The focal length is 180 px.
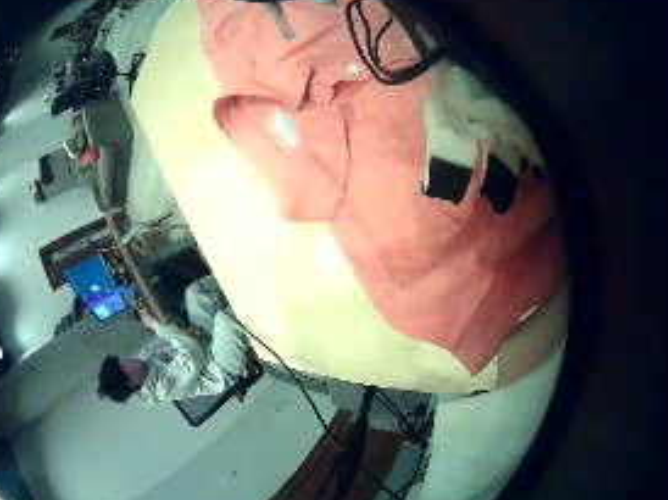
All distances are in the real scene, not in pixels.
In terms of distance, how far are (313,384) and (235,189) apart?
1830 millimetres

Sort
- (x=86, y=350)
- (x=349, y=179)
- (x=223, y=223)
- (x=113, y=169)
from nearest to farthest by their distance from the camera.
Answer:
1. (x=349, y=179)
2. (x=223, y=223)
3. (x=86, y=350)
4. (x=113, y=169)

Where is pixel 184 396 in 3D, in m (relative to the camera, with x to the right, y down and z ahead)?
(-0.713, 0.789, 0.529)

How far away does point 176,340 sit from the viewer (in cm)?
59.7

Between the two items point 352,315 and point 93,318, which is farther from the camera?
point 93,318

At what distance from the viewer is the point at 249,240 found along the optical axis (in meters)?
0.246

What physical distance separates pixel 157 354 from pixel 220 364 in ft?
1.453

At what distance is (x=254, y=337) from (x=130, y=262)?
34.82 inches

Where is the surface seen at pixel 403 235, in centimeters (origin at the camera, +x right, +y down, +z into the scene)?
(5.5, -1.2, 15.3)

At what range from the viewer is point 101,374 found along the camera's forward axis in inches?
8.55

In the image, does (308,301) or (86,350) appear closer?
(308,301)

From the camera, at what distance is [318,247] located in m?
0.215

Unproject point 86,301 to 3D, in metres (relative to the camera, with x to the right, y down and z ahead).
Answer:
(-1.864, 0.306, 0.465)

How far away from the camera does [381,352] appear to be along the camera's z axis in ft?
0.746

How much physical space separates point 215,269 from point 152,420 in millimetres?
2271

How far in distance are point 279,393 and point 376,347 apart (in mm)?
1865

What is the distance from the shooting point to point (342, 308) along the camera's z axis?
229mm

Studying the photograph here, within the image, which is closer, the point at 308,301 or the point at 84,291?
the point at 308,301

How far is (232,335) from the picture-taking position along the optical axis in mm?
689

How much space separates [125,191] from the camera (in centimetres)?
179.9

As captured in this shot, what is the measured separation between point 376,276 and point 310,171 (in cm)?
11.1

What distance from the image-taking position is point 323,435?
1037 mm

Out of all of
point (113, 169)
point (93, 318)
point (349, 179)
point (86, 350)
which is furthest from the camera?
point (113, 169)
